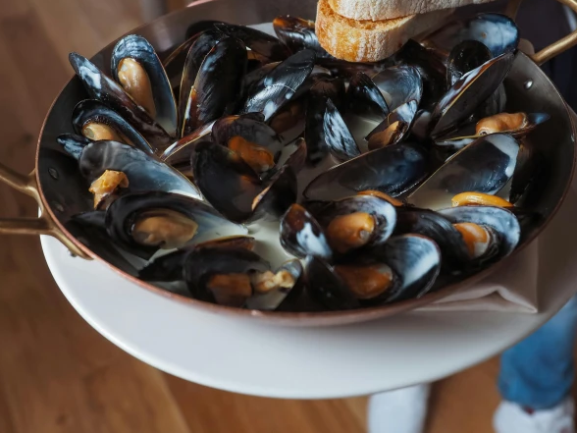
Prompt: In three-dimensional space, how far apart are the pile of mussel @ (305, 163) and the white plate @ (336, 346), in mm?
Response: approx 109 millimeters

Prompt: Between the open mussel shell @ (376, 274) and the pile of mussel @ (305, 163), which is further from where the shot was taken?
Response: That's the pile of mussel.

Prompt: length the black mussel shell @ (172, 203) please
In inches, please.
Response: Roughly 2.7 inches at its longest.

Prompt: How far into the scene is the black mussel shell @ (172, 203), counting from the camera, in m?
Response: It's about 0.488 meters away.

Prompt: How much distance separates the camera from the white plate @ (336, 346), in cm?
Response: Looks like 47.9 centimeters.

